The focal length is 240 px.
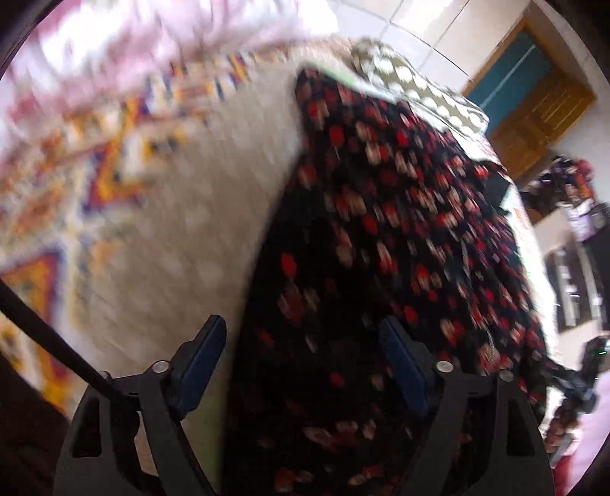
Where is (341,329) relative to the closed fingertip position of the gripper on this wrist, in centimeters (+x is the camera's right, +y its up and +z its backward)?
(2.5, -1.4, -1.3)

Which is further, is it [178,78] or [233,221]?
[178,78]

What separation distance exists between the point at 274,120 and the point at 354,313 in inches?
8.54

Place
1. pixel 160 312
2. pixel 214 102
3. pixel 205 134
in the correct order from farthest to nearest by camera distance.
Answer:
pixel 214 102 > pixel 205 134 > pixel 160 312

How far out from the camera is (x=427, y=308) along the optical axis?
0.173 m

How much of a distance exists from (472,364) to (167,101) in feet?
1.403

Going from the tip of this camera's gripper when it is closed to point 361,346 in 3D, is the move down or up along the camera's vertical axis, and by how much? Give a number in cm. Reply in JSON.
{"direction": "down", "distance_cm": 2.5}

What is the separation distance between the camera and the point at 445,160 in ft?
1.009

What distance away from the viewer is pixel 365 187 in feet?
0.703

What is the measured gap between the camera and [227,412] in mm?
102

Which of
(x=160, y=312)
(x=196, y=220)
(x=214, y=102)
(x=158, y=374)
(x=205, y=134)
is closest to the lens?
(x=158, y=374)

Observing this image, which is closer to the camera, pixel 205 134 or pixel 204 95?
pixel 205 134

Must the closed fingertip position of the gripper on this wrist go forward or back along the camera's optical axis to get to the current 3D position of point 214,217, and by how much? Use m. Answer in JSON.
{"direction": "forward", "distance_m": 0.028}

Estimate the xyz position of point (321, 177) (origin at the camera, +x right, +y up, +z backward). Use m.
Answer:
(0.016, 0.068, -0.202)

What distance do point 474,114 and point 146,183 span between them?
74.7cm

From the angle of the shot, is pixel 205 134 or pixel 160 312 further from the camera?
pixel 205 134

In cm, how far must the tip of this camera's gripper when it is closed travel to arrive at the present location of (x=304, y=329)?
1.3

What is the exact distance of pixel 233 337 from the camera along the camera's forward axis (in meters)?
0.127

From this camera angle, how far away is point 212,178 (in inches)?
6.76

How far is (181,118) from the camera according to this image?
0.197m

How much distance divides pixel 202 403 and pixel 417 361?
10.9 centimetres

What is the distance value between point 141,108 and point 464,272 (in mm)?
422

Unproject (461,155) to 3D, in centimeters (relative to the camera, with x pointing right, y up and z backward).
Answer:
(30.9, 19.4, -35.5)

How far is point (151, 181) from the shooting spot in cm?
15.4

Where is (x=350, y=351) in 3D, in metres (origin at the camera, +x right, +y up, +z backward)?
(0.029, -0.061, -0.138)

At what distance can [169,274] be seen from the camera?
129 millimetres

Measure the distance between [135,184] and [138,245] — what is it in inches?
2.47
